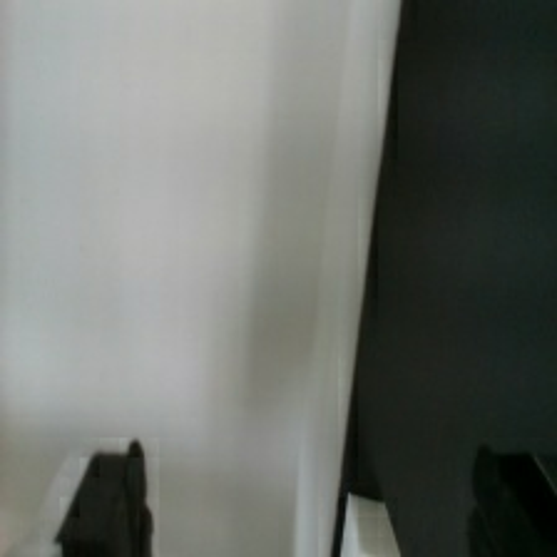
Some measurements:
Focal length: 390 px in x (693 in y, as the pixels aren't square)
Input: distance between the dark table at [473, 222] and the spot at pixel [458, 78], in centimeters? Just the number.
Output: 4.1
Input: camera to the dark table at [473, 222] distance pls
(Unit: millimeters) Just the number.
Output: 199
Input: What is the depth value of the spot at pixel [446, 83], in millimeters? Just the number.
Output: 190
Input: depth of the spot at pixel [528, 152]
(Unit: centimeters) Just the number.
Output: 19.6
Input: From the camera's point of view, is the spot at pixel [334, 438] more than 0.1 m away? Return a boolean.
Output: true
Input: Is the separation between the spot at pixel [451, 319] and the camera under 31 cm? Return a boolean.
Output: true
